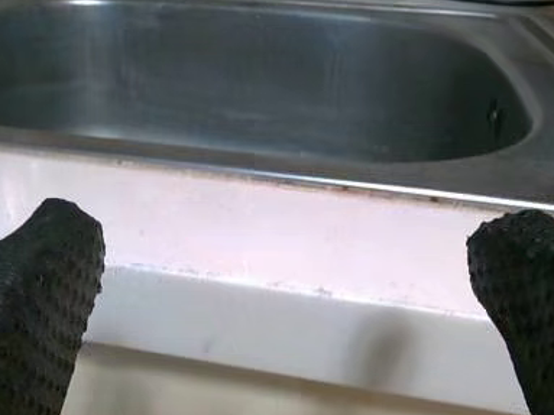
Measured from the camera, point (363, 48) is 571 mm away.
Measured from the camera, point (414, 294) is 167 mm away.
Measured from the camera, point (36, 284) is 74 mm away.
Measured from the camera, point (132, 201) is 207 mm away.
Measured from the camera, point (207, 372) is 196 mm away.
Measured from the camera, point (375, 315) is 162 mm away.
